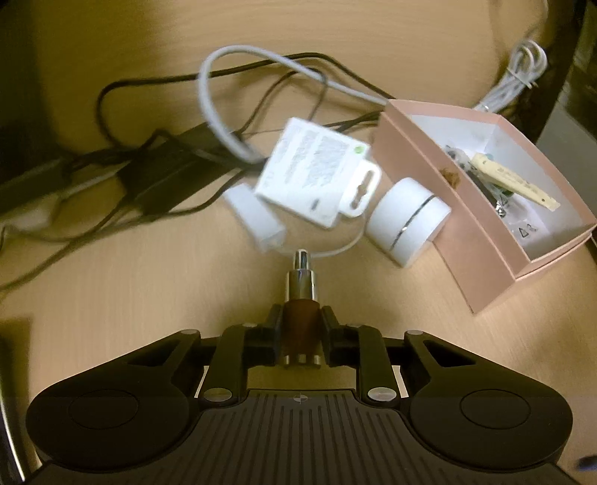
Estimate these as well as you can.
In the real scene, point 259,306 and point 333,347 are separated by 3.5in, point to point.
In the real scene, point 414,432 and point 422,302 are separated by 5.8in, point to point.
In the real scene, point 266,149 and point 113,306 are separated by 8.0in, point to point.
In this image, point 422,302 is behind point 414,432 by roughly 5.3in.
Of point 266,149 and point 113,306, the one farther from the camera is point 266,149.
